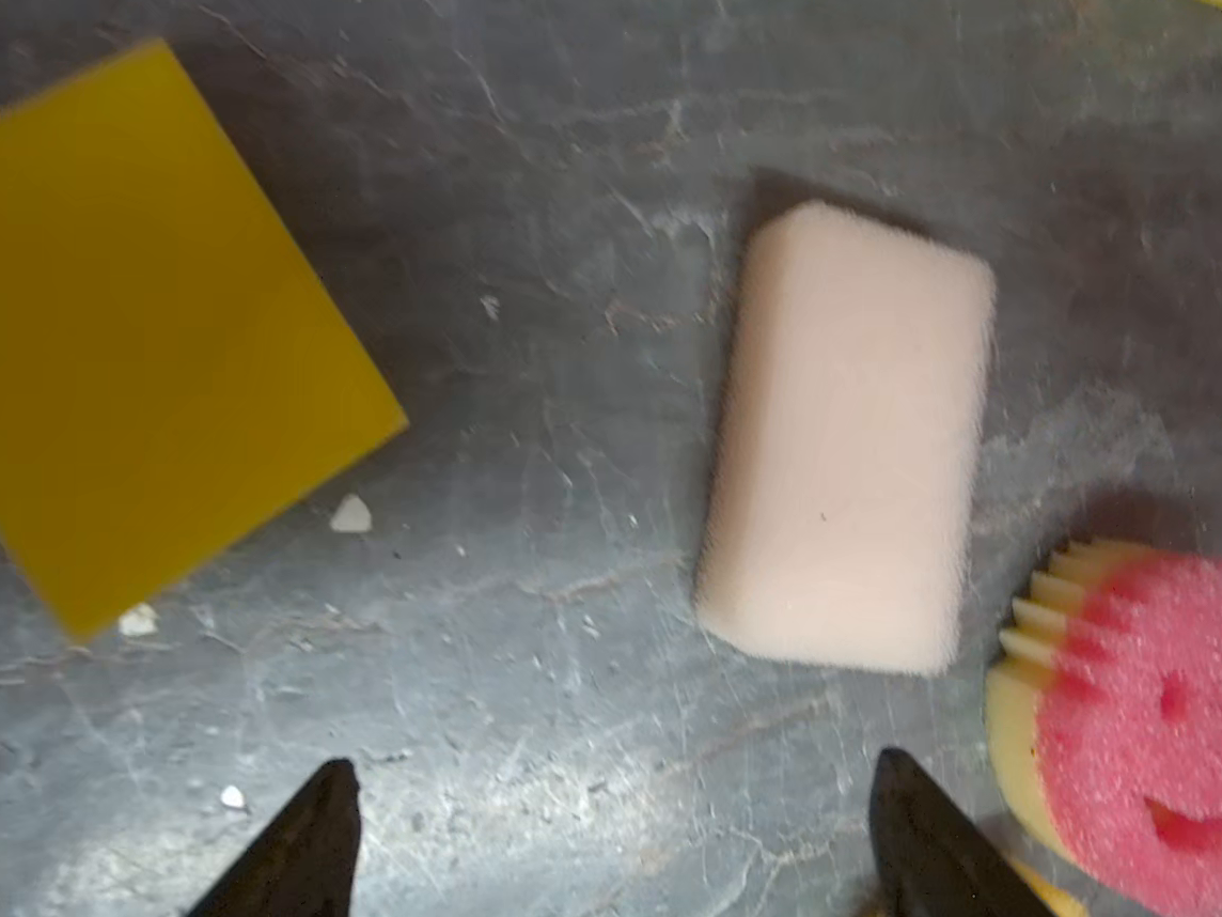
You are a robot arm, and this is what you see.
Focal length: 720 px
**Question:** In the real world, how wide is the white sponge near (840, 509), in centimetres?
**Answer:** 7.4 centimeters

